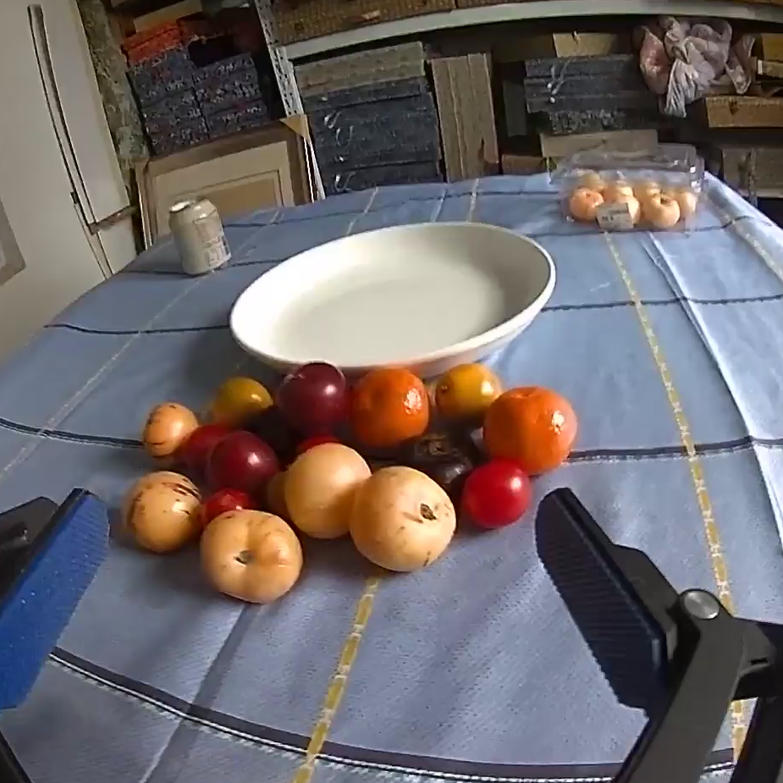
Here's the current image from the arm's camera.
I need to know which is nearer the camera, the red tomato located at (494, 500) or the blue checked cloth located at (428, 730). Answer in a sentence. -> Between the red tomato located at (494, 500) and the blue checked cloth located at (428, 730), the one more in the foreground is the blue checked cloth.
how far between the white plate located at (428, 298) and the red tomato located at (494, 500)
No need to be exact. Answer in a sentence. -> From the white plate located at (428, 298) to the red tomato located at (494, 500) it is 25 cm.
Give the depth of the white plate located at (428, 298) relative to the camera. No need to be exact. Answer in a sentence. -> The white plate located at (428, 298) sits 44 cm from the camera.
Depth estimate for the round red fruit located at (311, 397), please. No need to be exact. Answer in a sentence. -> Along the camera's viewing axis, the round red fruit located at (311, 397) is 29 cm out.
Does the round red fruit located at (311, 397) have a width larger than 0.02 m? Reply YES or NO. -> YES
